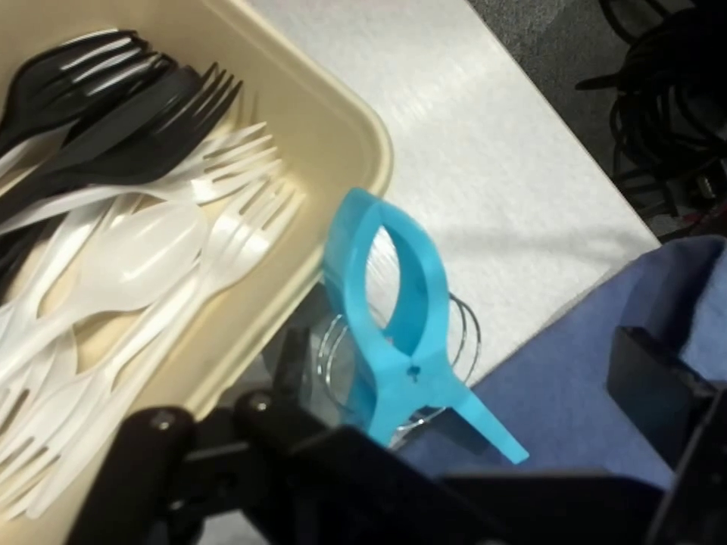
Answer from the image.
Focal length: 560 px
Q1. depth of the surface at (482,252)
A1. approximately 24.7 cm

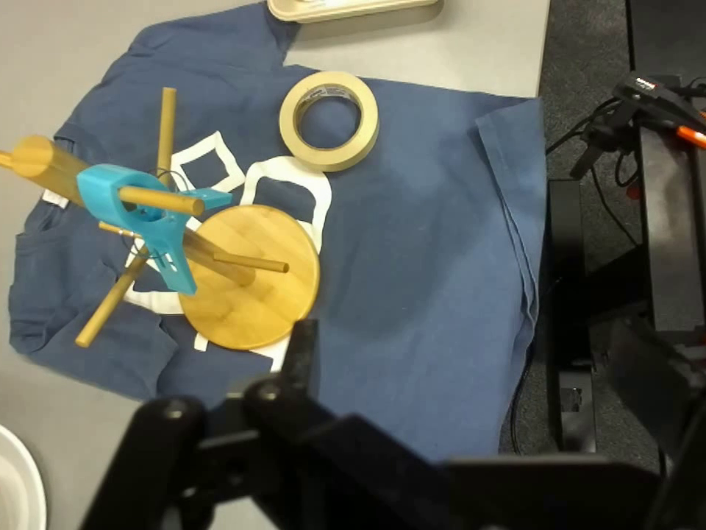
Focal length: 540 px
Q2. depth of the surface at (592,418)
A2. approximately 106.9 cm

